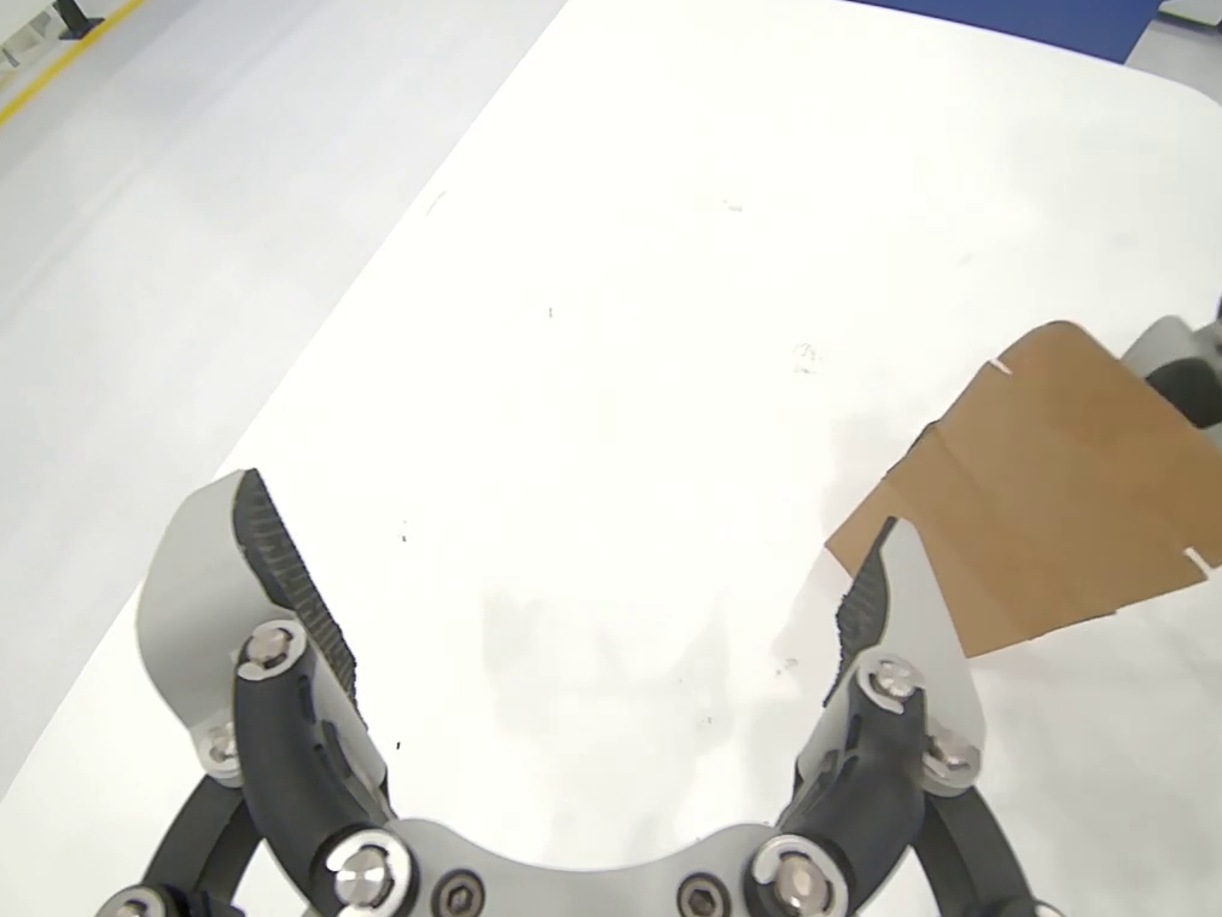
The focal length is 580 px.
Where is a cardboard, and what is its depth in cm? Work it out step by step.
Pixel: (1062, 494)
Endpoints: (934, 423), (1138, 600)
Apparent size = √((1138 − 934)² + (600 − 423)²) = 270 px
Actual size ≈ 8.2 cm
Distance from the camera = focal length × actual size ÷ apparent size = 580 × 8.2 ÷ 270 = 17.6 cm
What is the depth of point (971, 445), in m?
0.19
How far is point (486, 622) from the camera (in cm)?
30.7
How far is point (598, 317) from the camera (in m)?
0.38
